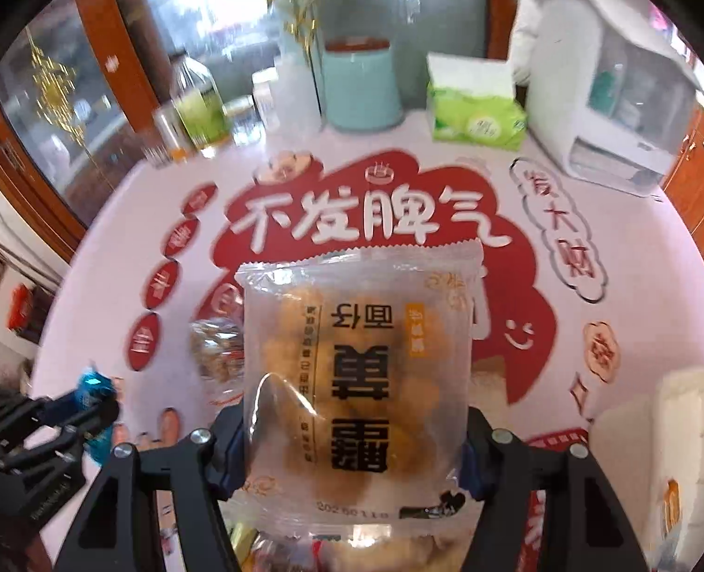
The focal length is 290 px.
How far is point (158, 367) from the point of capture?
210mm

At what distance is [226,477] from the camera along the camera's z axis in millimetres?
60

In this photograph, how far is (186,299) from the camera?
24.6cm

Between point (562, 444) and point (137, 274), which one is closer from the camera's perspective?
point (562, 444)

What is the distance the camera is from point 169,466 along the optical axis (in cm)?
5.8

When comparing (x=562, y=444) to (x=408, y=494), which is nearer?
(x=408, y=494)

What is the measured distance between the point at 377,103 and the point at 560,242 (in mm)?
282

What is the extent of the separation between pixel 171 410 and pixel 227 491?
0.182m

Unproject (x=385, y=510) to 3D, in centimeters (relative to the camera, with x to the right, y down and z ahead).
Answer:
(1.1, 7.3, 7.1)

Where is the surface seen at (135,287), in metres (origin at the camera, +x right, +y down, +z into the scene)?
(-0.254, -0.003, 0.266)

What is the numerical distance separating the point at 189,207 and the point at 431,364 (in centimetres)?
36.6

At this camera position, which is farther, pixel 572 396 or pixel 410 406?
pixel 572 396

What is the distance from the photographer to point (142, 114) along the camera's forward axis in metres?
0.370

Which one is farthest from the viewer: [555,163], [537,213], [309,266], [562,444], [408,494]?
[555,163]

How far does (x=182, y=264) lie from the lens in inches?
10.69

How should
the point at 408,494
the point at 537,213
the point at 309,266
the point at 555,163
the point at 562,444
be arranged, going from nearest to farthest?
the point at 408,494 < the point at 309,266 < the point at 562,444 < the point at 537,213 < the point at 555,163

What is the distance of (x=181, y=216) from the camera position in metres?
0.318

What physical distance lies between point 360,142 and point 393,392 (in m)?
0.352

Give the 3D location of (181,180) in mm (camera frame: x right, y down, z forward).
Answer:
(-267, -170, 371)

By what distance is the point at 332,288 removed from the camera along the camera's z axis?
0.314 feet

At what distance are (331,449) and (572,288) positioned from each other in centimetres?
25.4

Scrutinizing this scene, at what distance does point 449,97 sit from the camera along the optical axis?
0.956 ft

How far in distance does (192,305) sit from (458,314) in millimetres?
241
